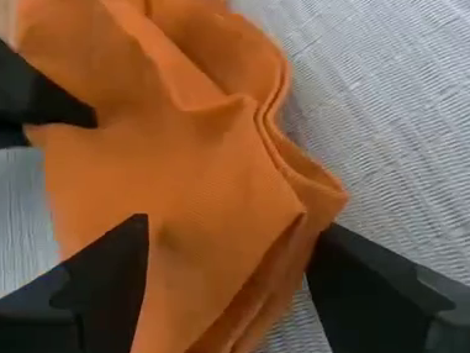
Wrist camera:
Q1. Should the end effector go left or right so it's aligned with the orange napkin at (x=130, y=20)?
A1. Left

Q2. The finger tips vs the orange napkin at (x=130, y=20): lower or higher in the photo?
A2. Lower

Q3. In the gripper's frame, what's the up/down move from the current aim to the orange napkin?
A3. 0.051 m up

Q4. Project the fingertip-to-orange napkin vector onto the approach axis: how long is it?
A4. 0.088 m

